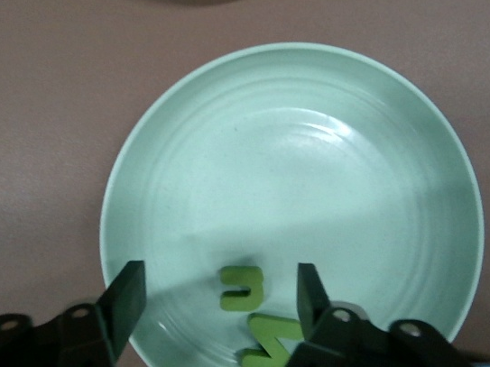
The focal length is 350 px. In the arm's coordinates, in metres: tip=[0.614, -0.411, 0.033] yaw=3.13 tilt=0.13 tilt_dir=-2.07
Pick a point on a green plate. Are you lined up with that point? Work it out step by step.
Green plate: pixel (289, 154)
Spot straight below the gripper: (221, 266)
Error right in the picture ≈ 0.040 m
Error up in the picture ≈ 0.062 m
Picture right, in the arm's axes = (cos(yaw), sin(yaw)) = (cos(3.13), sin(3.13)) = (-1.000, 0.012)
Picture up, in the arm's axes = (-sin(yaw), cos(yaw)) = (-0.012, -1.000)
Move = error right × picture right + error up × picture up = 0.040 × (-1.000, 0.012) + 0.062 × (-0.012, -1.000) = (-0.041, -0.062) m
New position = tip + move = (0.614, -0.411) + (-0.041, -0.062) = (0.573, -0.473) m
Distance to move = √((-0.041)² + (-0.062)²) = 0.074 m
Lined up (within 0.02 m)? 0.074 ≥ 0.02, so no
